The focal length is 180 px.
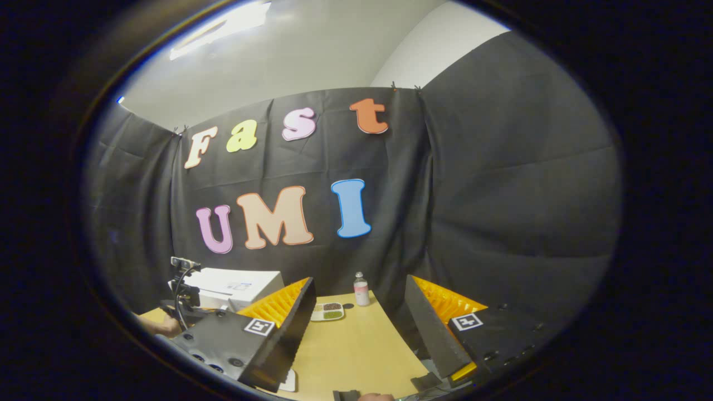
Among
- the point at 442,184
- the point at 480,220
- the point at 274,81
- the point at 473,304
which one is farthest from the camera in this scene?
the point at 274,81

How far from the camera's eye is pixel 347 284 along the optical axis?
83.4cm

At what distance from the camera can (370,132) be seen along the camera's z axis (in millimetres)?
883

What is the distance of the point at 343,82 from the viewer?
1.94m

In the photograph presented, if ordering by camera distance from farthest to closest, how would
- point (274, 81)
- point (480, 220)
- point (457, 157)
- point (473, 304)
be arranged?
1. point (274, 81)
2. point (457, 157)
3. point (480, 220)
4. point (473, 304)

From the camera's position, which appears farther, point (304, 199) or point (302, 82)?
point (302, 82)

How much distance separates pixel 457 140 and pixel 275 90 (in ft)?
7.83

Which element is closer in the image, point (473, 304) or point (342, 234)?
point (473, 304)

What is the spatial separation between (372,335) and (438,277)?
0.51 meters

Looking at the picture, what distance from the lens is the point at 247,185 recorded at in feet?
2.66

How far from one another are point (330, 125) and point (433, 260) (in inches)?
39.20

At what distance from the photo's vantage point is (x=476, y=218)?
1.950 feet

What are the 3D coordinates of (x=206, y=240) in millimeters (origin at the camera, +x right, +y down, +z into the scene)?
(-893, 242, 757)

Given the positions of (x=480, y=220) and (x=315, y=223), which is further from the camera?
(x=315, y=223)

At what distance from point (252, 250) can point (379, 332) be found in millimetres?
735

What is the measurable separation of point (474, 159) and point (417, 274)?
0.72 metres

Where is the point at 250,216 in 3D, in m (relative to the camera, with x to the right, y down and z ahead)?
(-0.542, 0.072, 0.791)

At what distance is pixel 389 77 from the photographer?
1452 mm

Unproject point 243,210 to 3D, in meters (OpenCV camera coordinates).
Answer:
(-0.594, 0.037, 0.791)

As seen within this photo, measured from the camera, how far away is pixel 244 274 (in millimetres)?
572

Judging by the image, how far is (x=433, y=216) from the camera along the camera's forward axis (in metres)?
0.85

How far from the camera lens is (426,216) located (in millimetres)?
865

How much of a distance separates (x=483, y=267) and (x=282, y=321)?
0.74 meters
